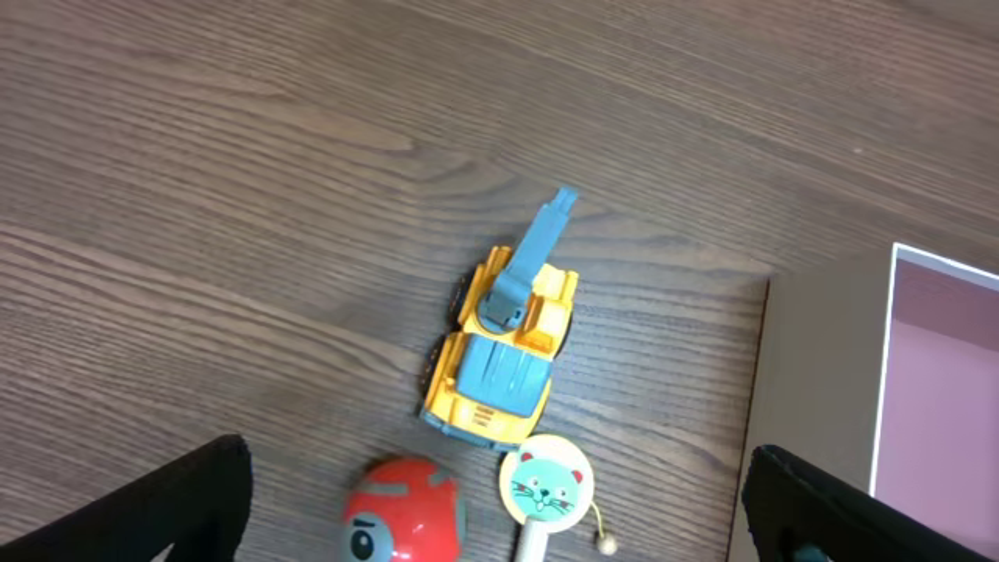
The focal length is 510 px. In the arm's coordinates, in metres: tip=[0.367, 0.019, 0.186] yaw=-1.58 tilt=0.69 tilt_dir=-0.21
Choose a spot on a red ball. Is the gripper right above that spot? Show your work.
Red ball: at (405, 512)
Where the gripper would land: (446, 420)
Offset right in the image ≈ -0.018 m
Offset up in the image ≈ -0.039 m
Image right, in the arm's axes = (cos(yaw), sin(yaw)) = (cos(-1.58), sin(-1.58)) = (-0.009, -1.000)
Image up, in the arm's axes = (-sin(yaw), cos(yaw)) = (1.000, -0.009)
Move = offset right * image right + offset up * image up = -0.018 * (-0.009, -1.000) + (-0.039) * (1.000, -0.009) = (-0.039, 0.018) m
Target = tip + move = (0.367, 0.019) + (-0.039, 0.018) = (0.328, 0.037) m
Distance to move = sqrt((-0.039)^2 + 0.018^2) = 0.043 m
Lined up (within 0.02 m)? 0.043 >= 0.02, so no
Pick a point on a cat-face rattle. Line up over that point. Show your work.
Cat-face rattle: at (545, 484)
Where the gripper would land: (446, 420)
Offset right in the image ≈ 0.055 m
Offset up in the image ≈ -0.034 m
Image right, in the arm's axes = (cos(yaw), sin(yaw)) = (cos(-1.58), sin(-1.58)) = (-0.009, -1.000)
Image up, in the arm's axes = (-sin(yaw), cos(yaw)) = (1.000, -0.009)
Move = offset right * image right + offset up * image up = 0.055 * (-0.009, -1.000) + (-0.034) * (1.000, -0.009) = (-0.034, -0.055) m
Target = tip + move = (0.367, 0.019) + (-0.034, -0.055) = (0.333, -0.036) m
Distance to move = sqrt((-0.034)^2 + (-0.055)^2) = 0.065 m
Lined up before the move (within 0.02 m)? 0.065 >= 0.02, so no
